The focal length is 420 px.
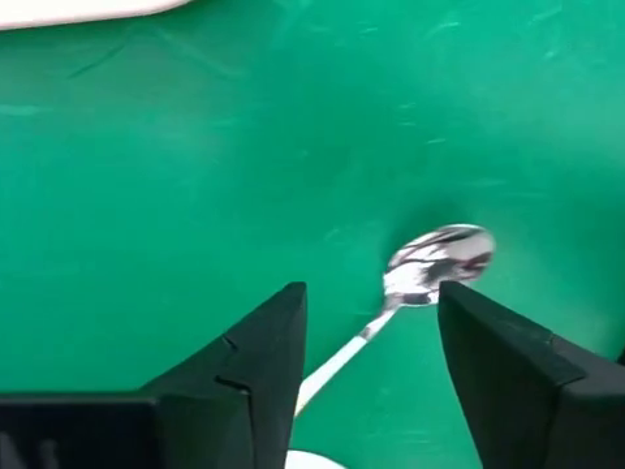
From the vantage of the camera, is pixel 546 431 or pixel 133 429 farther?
pixel 546 431

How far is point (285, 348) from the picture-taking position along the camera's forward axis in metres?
0.079

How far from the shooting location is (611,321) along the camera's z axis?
181 millimetres

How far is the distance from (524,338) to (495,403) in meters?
0.014

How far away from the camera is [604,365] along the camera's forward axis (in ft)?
0.204

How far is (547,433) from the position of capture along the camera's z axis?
61 mm

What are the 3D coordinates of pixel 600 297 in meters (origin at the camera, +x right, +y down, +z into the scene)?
(0.128, 0.028, 0.179)

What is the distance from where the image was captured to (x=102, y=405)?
36 millimetres

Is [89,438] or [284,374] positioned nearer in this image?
[89,438]

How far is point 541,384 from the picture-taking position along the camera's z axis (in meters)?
0.062

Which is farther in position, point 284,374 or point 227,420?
point 284,374

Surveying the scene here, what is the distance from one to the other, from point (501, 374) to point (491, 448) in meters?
0.016

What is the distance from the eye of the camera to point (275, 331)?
7.7 centimetres

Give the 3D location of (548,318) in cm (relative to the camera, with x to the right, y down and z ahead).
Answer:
(10.6, 3.8, 18.4)

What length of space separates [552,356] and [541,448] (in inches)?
0.55

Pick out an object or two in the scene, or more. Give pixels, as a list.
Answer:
- spoon [440, 255]

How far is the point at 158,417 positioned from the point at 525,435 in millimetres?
59

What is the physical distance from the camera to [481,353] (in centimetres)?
8.1
